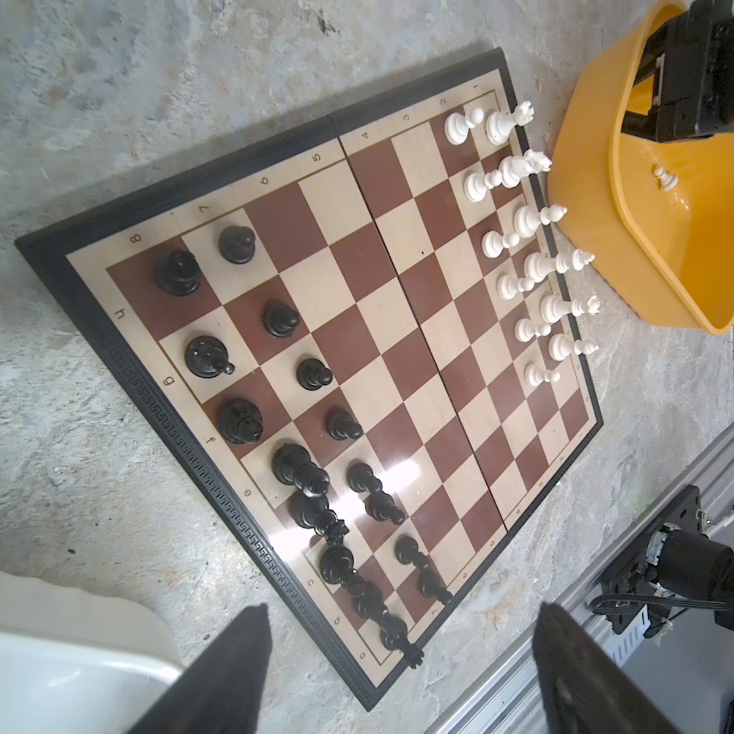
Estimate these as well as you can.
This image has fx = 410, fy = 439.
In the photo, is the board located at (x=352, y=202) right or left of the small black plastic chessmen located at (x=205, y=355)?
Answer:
Right.
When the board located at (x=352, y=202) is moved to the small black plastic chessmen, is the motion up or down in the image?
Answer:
Down.
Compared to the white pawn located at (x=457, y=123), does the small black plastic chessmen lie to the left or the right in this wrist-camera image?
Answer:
Left.
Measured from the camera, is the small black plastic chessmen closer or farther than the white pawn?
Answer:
Closer.
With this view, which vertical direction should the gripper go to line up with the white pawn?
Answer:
Up.
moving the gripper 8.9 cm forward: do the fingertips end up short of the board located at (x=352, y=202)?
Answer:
Yes.
